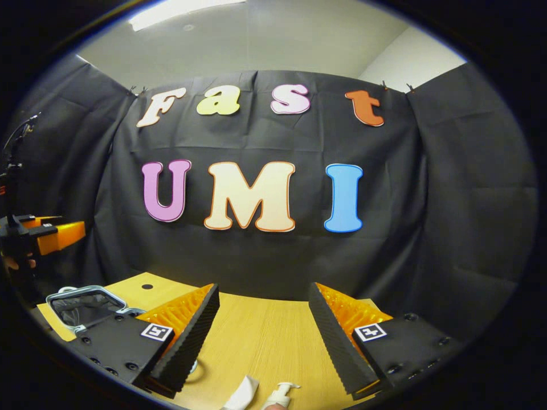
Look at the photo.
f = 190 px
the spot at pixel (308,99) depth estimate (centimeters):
77
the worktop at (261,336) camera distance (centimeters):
41
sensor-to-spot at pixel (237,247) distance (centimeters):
71
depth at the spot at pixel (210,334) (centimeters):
39
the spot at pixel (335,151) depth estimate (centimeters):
73
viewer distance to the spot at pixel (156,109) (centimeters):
78
